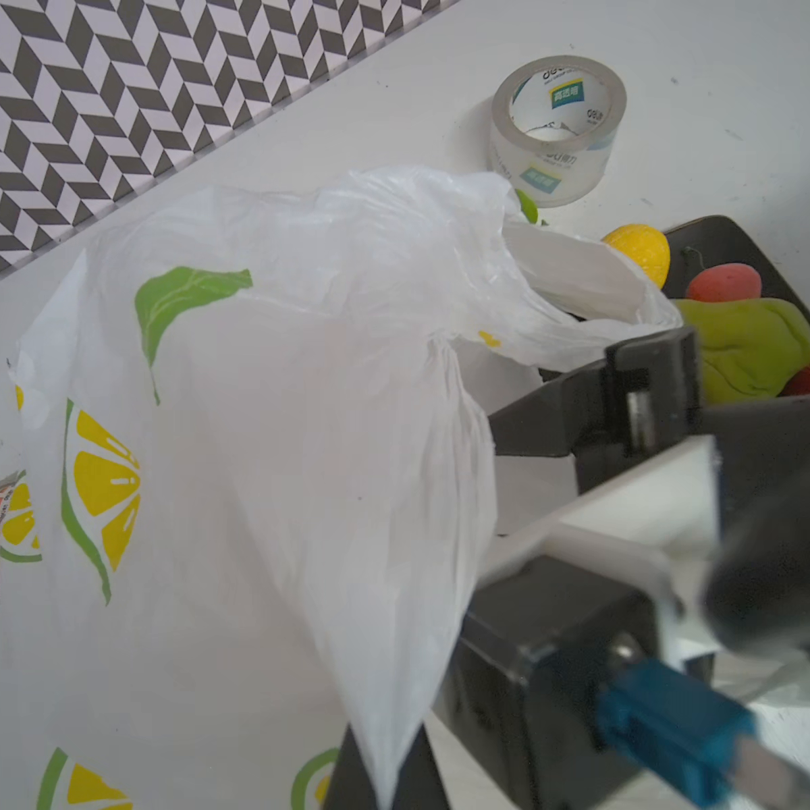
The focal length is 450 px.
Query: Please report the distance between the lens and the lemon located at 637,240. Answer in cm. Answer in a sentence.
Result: Seen from the camera, the lemon located at 637,240 lies at a depth of 31 cm.
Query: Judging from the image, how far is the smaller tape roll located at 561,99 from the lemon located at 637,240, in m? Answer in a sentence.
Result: The lemon located at 637,240 lies at a distance from the smaller tape roll located at 561,99 of about 0.18 m.
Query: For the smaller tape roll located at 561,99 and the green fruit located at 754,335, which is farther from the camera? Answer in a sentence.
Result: Measured from the camera, the farther of the smaller tape roll located at 561,99 and the green fruit located at 754,335 is the smaller tape roll.
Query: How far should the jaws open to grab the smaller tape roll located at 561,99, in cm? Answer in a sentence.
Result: The real-world width of the smaller tape roll located at 561,99 is close to 10 cm.
